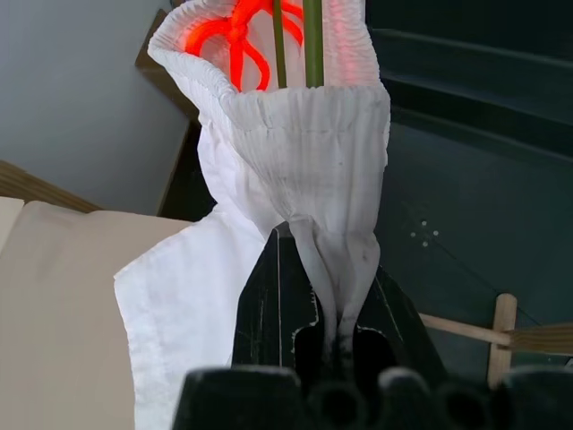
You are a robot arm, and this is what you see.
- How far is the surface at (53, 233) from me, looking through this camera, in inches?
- The surface at (53, 233) appears at a camera distance of 16.1 in.
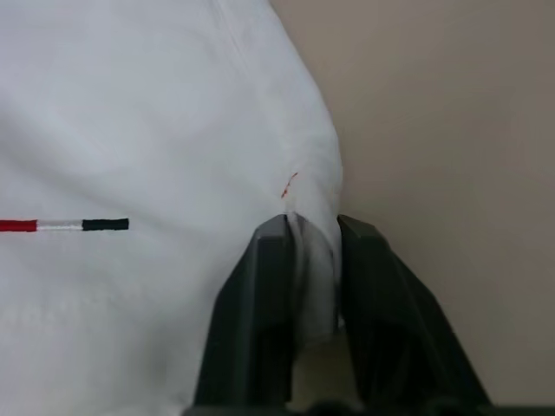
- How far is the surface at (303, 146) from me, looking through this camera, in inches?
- The surface at (303, 146) appears at a camera distance of 4.2 in.
